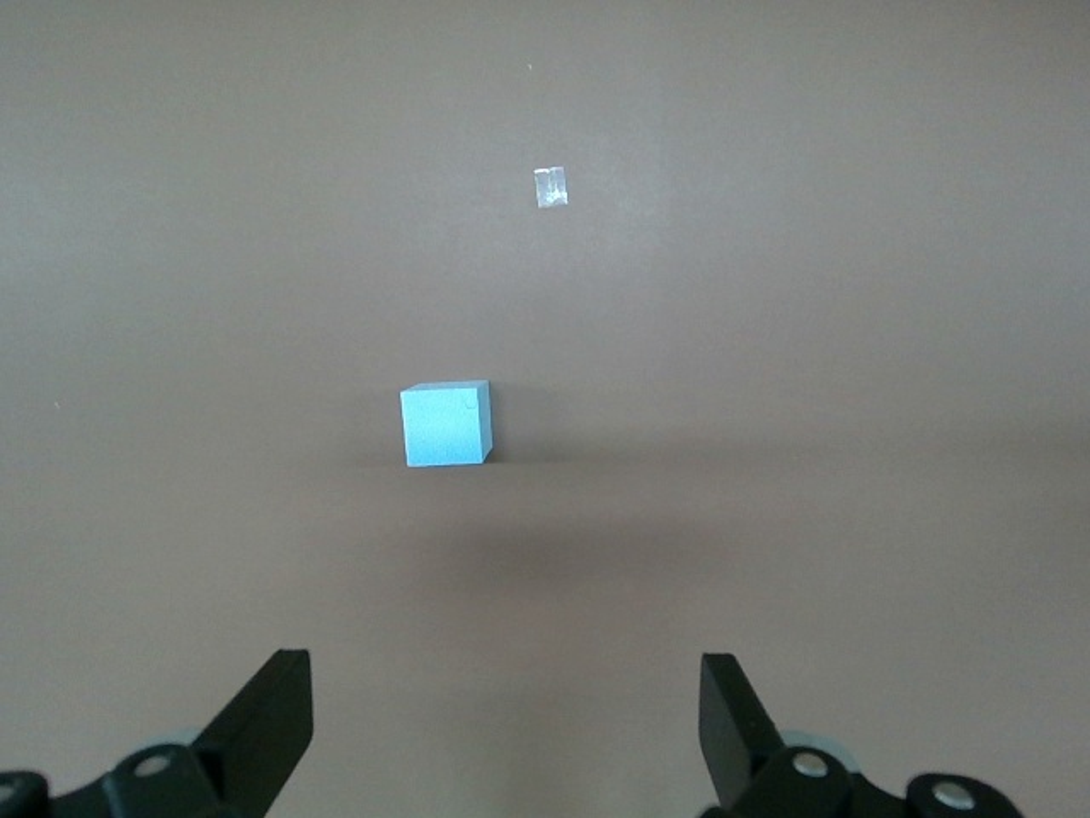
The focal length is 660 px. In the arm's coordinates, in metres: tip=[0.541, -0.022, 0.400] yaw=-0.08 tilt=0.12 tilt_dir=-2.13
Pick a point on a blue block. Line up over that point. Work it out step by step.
Blue block: pixel (445, 425)
Where the gripper would land: (564, 396)
Gap right in the image ≈ -0.091 m
Gap up in the image ≈ -0.012 m
Image right, in the arm's axes = (cos(yaw), sin(yaw)) = (cos(-0.08), sin(-0.08)) = (0.997, -0.080)
Image up, in the arm's axes = (-sin(yaw), cos(yaw)) = (0.080, 0.997)
Move = gap right * image right + gap up * image up = -0.091 * (0.997, -0.080) + (-0.012) * (0.080, 0.997) = (-0.092, -0.005) m
Target = tip + move = (0.541, -0.022) + (-0.092, -0.005) = (0.449, -0.027) m
Length of the move = sqrt((-0.092)^2 + (-0.005)^2) = 0.092 m
Lined up to begin with (within 0.02 m)? 0.092 >= 0.02, so no
